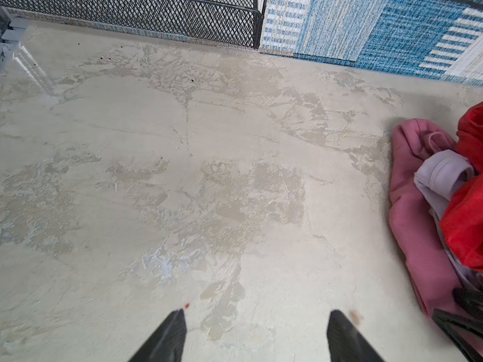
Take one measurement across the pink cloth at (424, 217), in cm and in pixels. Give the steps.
Physical span ≈ 26.8 cm
Edges: (417, 119), (431, 314)
Apparent span = √((431 - 417)² + (314 - 119)²) = 196 px
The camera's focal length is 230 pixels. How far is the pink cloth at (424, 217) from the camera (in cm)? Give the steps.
Depth = focal length × physical span / apparent span = 230 × 26.8 / 196 = 31.4 cm
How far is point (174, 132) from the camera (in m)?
0.320
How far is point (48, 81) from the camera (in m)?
0.321
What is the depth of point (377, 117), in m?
0.399
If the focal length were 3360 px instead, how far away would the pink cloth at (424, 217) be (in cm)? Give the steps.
Depth = focal length × physical span / apparent span = 3360 × 26.8 / 196 = 459.4 cm
